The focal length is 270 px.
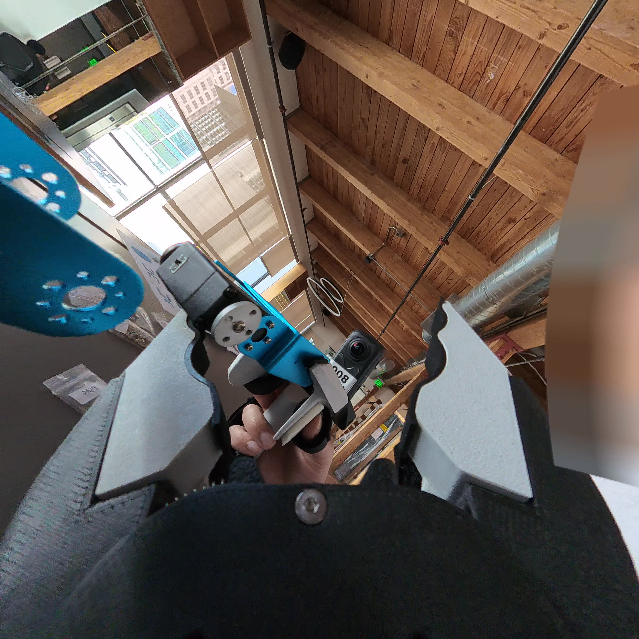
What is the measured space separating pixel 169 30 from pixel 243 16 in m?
0.68

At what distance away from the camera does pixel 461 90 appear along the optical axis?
2094 millimetres

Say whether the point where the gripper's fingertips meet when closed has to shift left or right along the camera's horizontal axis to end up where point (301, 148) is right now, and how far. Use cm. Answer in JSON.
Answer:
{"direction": "left", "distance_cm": 29.2}

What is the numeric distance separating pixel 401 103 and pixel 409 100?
8.6 centimetres

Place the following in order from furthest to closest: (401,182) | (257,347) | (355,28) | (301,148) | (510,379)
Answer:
(301,148)
(401,182)
(355,28)
(257,347)
(510,379)

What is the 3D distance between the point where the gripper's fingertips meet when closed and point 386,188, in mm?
3686

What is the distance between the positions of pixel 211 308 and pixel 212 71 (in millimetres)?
4096

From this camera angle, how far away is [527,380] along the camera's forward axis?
3724 millimetres

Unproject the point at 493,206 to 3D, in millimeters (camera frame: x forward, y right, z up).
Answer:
(2528, 1637, 1069)

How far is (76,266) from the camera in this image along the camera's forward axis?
5.7cm

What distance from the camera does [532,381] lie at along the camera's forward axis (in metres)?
3.72

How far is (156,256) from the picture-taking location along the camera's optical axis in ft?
2.22

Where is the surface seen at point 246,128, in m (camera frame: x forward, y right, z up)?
(3.674, -1.001, 2.611)

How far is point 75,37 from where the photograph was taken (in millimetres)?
2286

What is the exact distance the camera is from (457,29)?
73.26 inches

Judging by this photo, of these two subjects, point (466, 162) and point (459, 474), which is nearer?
point (459, 474)

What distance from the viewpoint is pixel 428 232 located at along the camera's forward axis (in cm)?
314.6

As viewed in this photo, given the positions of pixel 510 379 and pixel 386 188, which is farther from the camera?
pixel 386 188

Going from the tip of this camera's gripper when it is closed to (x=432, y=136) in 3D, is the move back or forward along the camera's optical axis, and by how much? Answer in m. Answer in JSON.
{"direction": "forward", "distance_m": 2.381}

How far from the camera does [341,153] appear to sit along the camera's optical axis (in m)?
3.55

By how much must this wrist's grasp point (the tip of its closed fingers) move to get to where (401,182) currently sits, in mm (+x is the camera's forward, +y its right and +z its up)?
(3107, 994, 1651)

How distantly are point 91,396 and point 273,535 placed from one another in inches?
7.55

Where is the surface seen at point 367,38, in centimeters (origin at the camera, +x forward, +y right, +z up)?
(233.6, 41.9, 245.2)

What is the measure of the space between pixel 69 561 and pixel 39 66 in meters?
3.66

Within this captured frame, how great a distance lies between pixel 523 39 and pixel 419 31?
797mm

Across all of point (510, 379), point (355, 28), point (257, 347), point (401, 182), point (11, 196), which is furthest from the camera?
point (401, 182)

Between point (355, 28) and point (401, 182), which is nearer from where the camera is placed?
point (355, 28)
